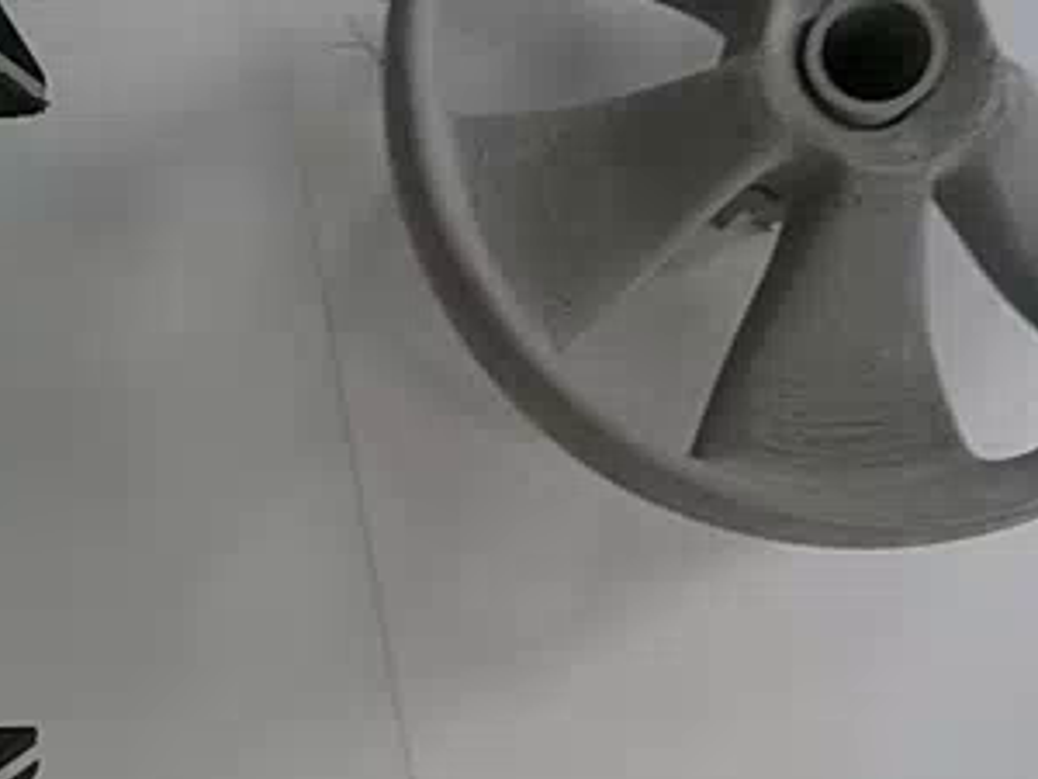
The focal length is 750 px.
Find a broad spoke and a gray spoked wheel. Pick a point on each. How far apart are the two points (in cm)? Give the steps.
Broad spoke: pixel (828, 406), depth ≈ 22.9 cm
Gray spoked wheel: pixel (863, 112), depth ≈ 21.5 cm
Difference in the image plane ≈ 8.6 cm
Depth difference = 22.9 - 21.5 = 1.4 cm
Total distance = sqrt(difference in the image plane^2 + depth difference^2) = sqrt(8.6^2 + 1.4^2) = 8.7 cm
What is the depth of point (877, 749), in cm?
31.7
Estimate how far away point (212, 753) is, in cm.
34.8
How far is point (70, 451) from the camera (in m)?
0.361
